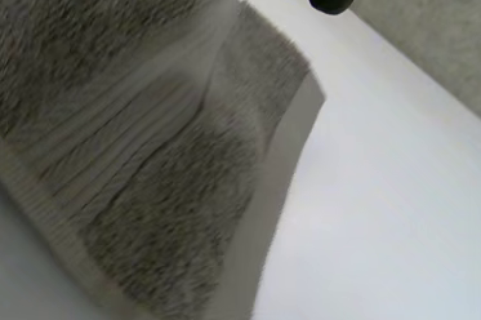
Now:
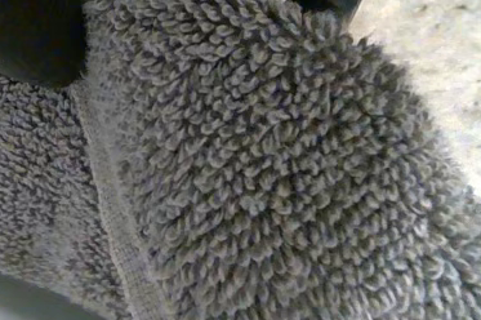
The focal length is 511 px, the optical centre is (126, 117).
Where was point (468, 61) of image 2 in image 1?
out of view
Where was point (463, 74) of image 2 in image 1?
out of view
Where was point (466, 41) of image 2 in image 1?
out of view
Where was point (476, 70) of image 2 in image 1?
out of view
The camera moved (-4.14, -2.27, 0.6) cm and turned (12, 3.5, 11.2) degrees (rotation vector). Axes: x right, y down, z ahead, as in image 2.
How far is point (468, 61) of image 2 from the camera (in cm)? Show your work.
Same point in image 1: out of view, so can't triangulate
Depth ≈ 59.5 cm
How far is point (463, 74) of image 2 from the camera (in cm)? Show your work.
Same point in image 1: out of view, so can't triangulate
Depth ≈ 60.0 cm
